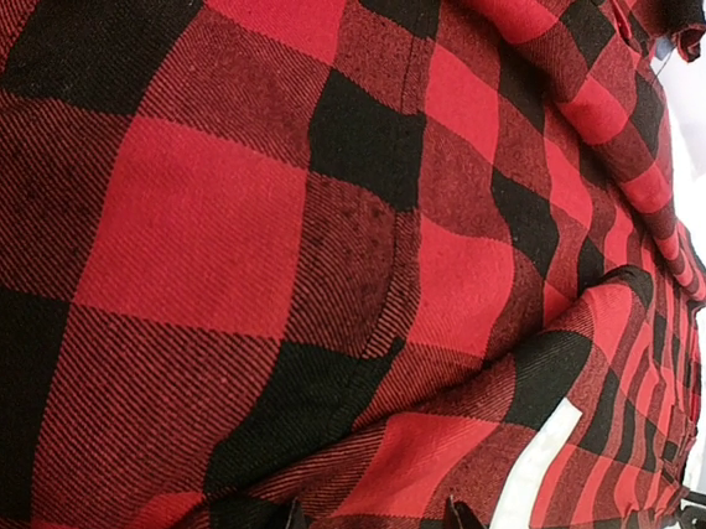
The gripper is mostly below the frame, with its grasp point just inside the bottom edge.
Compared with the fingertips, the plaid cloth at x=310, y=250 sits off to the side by 1.3 cm to the left.
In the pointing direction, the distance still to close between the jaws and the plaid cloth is 1.9 cm.
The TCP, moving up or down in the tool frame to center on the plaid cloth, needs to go 6.2 cm up.
